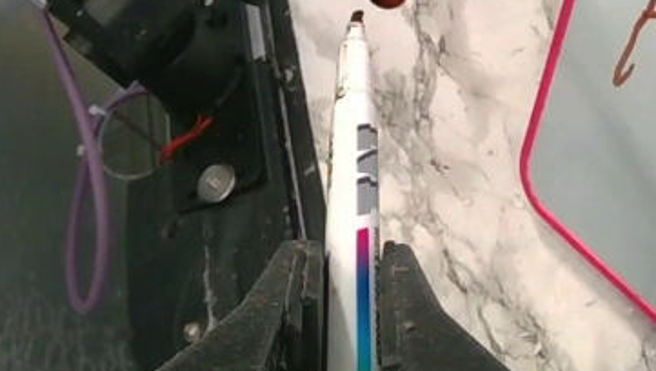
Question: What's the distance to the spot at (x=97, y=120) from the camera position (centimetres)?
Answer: ~63.4cm

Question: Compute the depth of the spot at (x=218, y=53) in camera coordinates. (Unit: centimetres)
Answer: ~55.2cm

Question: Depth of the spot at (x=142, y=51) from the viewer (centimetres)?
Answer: ~48.6cm

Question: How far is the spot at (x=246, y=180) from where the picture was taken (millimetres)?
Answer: ~530mm

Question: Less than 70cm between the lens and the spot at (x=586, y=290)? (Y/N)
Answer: Y

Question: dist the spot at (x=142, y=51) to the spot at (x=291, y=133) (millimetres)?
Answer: ~112mm

